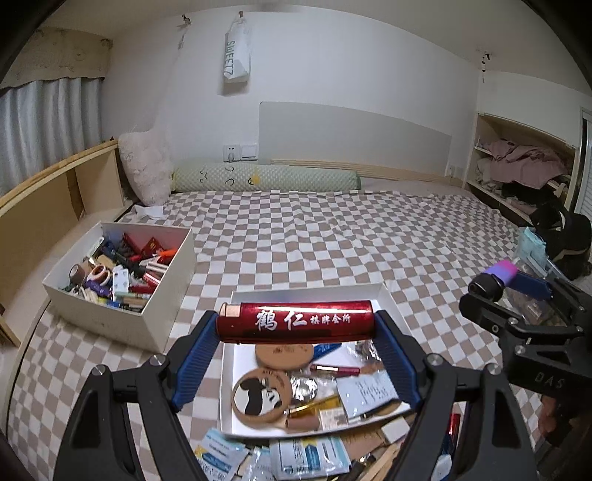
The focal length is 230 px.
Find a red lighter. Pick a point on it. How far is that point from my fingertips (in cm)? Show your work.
Where the fingertips would meet: at (293, 312), depth ≈ 13.1 cm
Red lighter: at (296, 321), depth ≈ 10.5 cm
Ahead = object depth - fingertip depth = 10.5 - 13.1 = -2.6 cm
Right of the fingertips ≈ 0.2 cm
Down from the fingertips ≈ -0.2 cm
Straight-line distance = sqrt(ahead^2 + right^2 + down^2) = sqrt((-2.6)^2 + 0.2^2 + (-0.2)^2) = 2.6 cm
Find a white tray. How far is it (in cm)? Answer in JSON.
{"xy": [307, 292], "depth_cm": 44.7}
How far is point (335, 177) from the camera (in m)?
1.026
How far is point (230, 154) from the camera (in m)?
1.009
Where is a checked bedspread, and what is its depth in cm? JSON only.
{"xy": [333, 237], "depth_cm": 68.3}
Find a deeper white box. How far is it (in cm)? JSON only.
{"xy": [155, 318], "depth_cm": 31.6}
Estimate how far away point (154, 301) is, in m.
0.312
